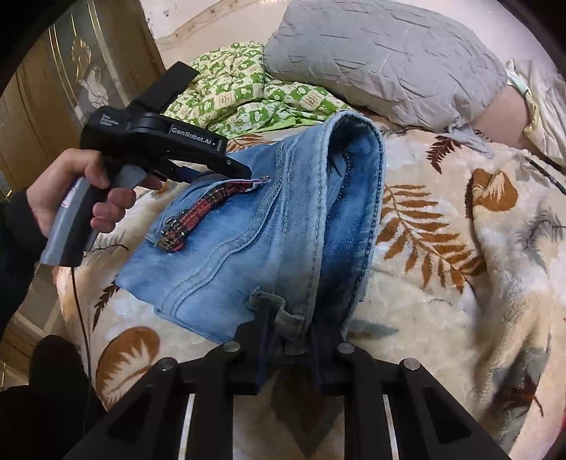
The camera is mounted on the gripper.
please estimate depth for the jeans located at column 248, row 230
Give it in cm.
14.4 centimeters

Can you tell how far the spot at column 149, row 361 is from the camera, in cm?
14.8 centimeters

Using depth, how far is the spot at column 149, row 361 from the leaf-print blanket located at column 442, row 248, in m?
0.288 meters

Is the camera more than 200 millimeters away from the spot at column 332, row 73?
yes

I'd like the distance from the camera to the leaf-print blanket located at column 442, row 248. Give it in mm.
164 millimeters

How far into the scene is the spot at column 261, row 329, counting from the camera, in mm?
86 millimeters

